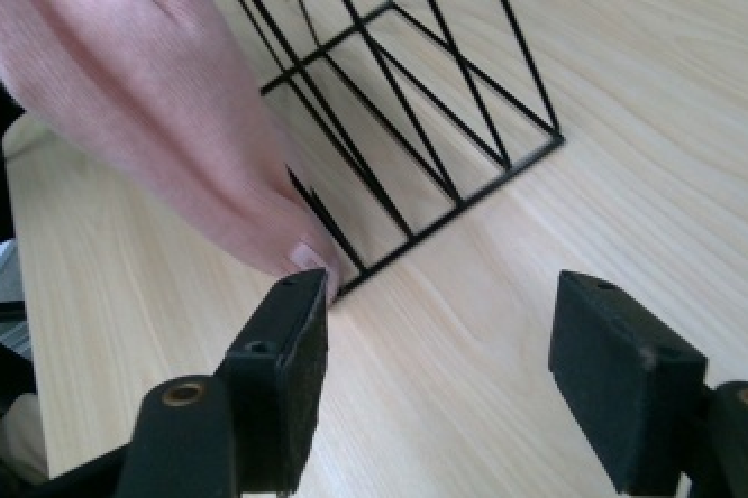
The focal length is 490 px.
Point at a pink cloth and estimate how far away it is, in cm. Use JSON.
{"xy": [126, 70], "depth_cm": 15.9}
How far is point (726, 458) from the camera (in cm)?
6.0
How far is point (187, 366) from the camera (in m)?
0.272
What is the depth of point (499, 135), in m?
0.256
